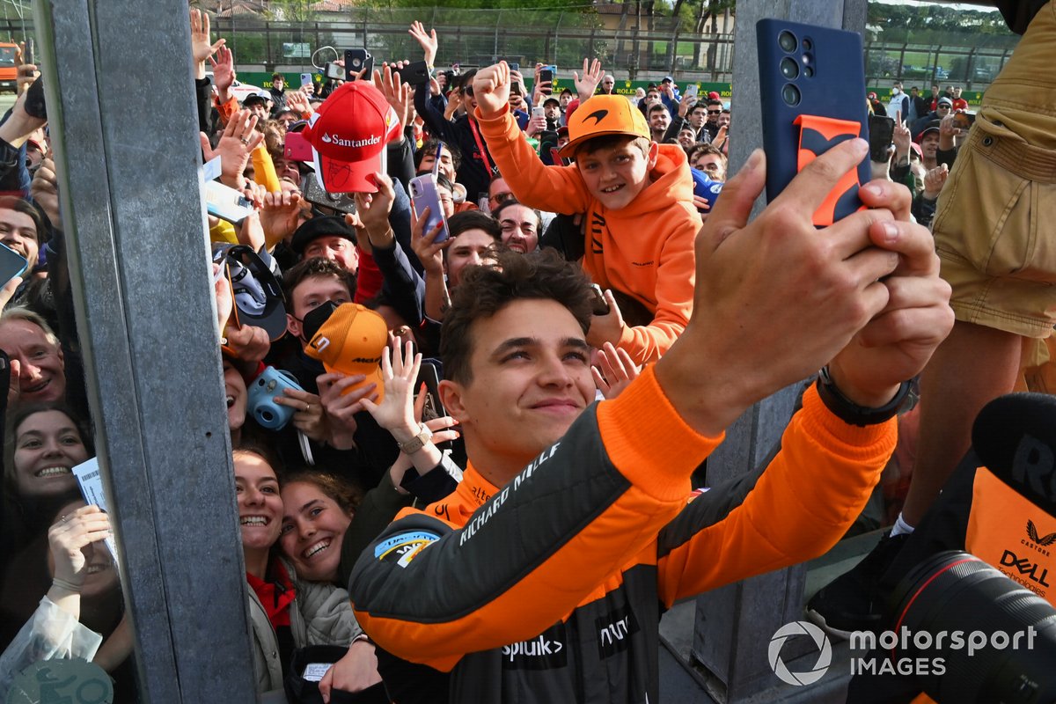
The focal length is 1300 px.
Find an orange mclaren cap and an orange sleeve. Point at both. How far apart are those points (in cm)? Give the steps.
Orange mclaren cap: pixel (352, 344), depth ≈ 220.1 cm
Orange sleeve: pixel (530, 536), depth ≈ 97.1 cm
Gap in the image plane ≈ 33.6 cm
Depth gap = 220.1 - 97.1 = 123.0 cm
Distance = sqrt(gap in the image plane^2 + depth gap^2) = sqrt(33.6^2 + 123.0^2) = 127.5 cm
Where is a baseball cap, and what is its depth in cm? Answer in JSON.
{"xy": [350, 137], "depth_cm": 264.4}
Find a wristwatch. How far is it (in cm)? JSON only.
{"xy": [854, 408], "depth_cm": 109.5}
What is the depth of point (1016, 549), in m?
1.309
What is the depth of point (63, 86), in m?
1.264
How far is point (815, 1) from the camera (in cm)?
170.2
